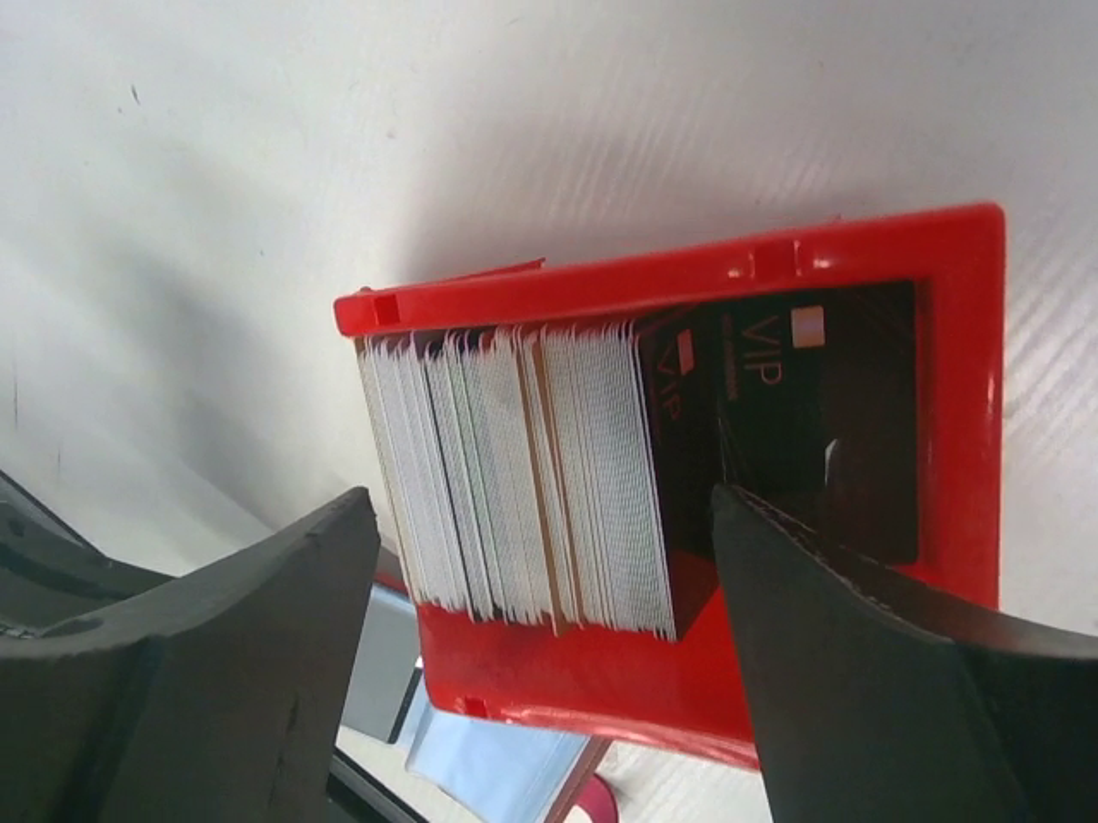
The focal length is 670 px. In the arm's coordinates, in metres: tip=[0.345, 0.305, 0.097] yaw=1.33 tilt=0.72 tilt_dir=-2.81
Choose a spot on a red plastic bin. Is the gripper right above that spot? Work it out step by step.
Red plastic bin: pixel (592, 681)
Where the gripper would land: (560, 476)
Gap right in the picture ≈ 0.010 m
Gap up in the picture ≈ -0.054 m
Picture right, in the arm's axes = (cos(yaw), sin(yaw)) = (cos(1.33), sin(1.33)) = (0.238, 0.971)
Picture up, in the arm's axes = (-sin(yaw), cos(yaw)) = (-0.971, 0.238)
Move = gap right * picture right + gap up * picture up = 0.010 * (0.238, 0.971) + (-0.054) * (-0.971, 0.238) = (0.055, -0.003) m
New position = tip + move = (0.345, 0.305) + (0.055, -0.003) = (0.400, 0.302) m
Length of the move = sqrt(0.055^2 + (-0.003)^2) = 0.055 m
Lined up (within 0.02 m)? 0.055 >= 0.02, so no
